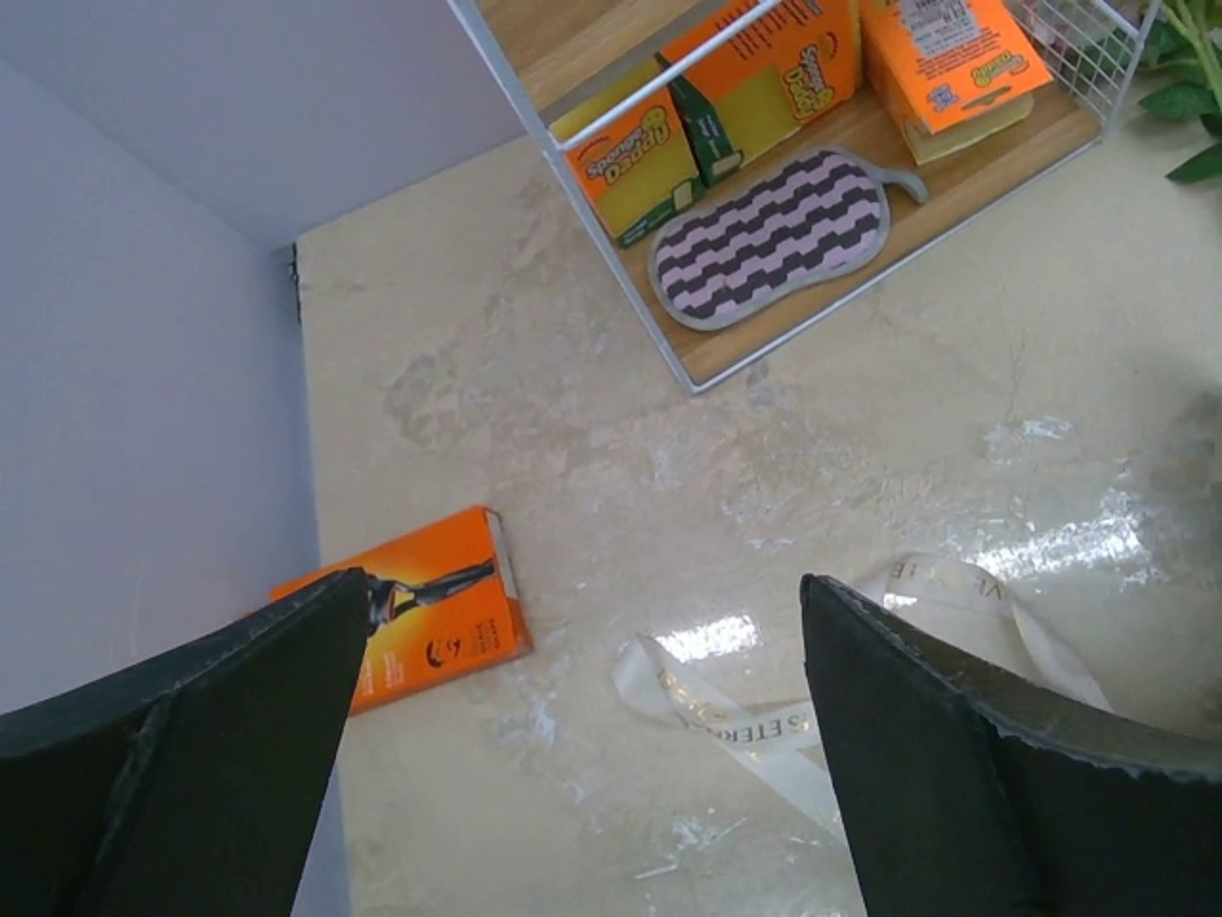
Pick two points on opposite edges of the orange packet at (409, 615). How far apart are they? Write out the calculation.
Actual span: about 10.1 cm
Opposite edges: (381, 546), (436, 682)
Apparent span = sqrt((436 - 381)^2 + (682 - 546)^2) = 147 px
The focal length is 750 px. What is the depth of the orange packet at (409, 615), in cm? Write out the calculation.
Depth = focal length * actual span / apparent span = 750 * 10.1 / 147 = 51.5 cm
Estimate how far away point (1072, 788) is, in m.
0.062
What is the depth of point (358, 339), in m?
0.598
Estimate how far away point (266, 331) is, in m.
0.629
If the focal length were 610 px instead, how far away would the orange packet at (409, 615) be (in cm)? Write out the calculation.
Depth = focal length * actual span / apparent span = 610 * 10.1 / 147 = 41.9 cm
